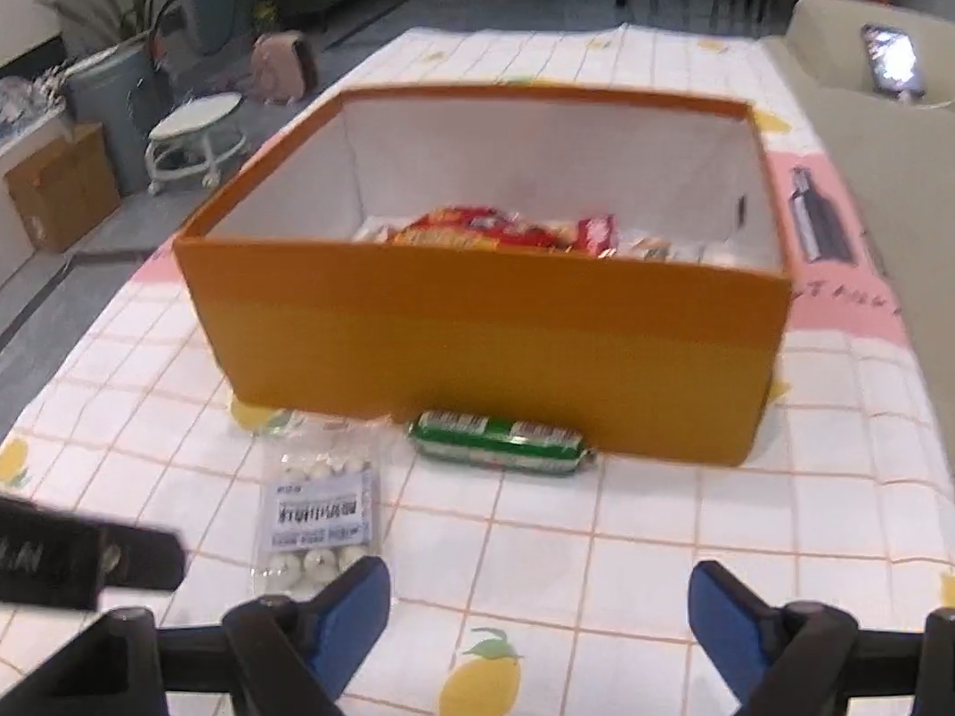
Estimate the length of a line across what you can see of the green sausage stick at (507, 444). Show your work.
Physical size ≈ 8.9 cm
Endpoints: (407, 432), (588, 455)
Size in pixels = √((588 - 407)² + (455 - 432)²) = 182 px
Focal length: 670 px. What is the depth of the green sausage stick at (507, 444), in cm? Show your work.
Depth = focal length × physical size / size in pixels = 670 × 8.9 / 182 = 32.8 cm
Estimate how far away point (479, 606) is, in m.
0.279
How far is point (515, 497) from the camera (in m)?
0.319
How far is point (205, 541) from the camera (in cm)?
30.1
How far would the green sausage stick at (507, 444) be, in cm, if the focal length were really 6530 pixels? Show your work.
Depth = focal length × physical size / size in pixels = 6530 × 8.9 / 182 = 319.3 cm
